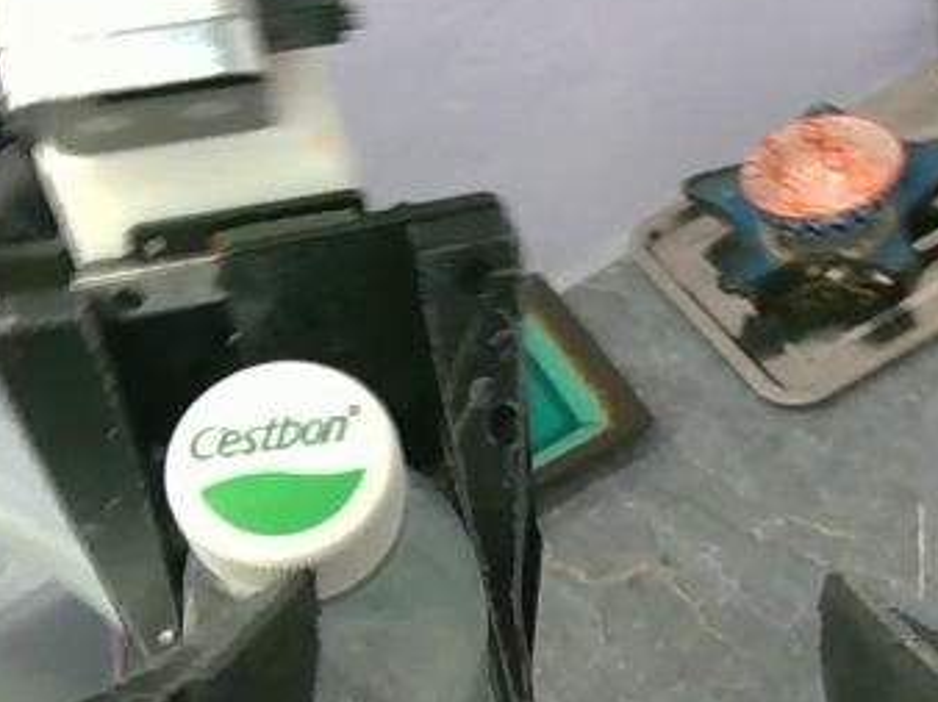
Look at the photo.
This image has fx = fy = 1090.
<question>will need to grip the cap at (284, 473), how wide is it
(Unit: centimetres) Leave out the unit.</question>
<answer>3.3</answer>
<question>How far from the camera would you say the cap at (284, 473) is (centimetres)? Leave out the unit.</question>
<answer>15.0</answer>
